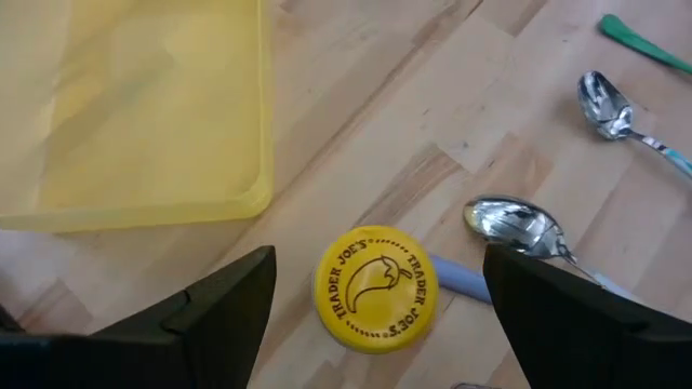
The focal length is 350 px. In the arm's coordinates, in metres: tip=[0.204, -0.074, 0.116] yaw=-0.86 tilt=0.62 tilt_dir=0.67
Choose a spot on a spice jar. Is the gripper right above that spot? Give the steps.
Spice jar: at (376, 287)
Going straight down, the gripper lands at: (373, 265)
Gap right in the image ≈ 0.001 m
Gap up in the image ≈ -0.009 m
Image right, in the arm's axes = (cos(yaw), sin(yaw)) = (cos(-0.86), sin(-0.86)) = (0.652, -0.758)
Image up, in the arm's axes = (-sin(yaw), cos(yaw)) = (0.758, 0.652)
Move = gap right × image right + gap up × image up = 0.001 × (0.652, -0.758) + (-0.009) × (0.758, 0.652) = (-0.006, -0.007) m
Target = tip + move = (0.204, -0.074) + (-0.006, -0.007) = (0.198, -0.081) m
Distance to move = √((-0.006)² + (-0.007)²) = 0.009 m
Lined up (within 0.02 m)? 0.009 < 0.02, so yes
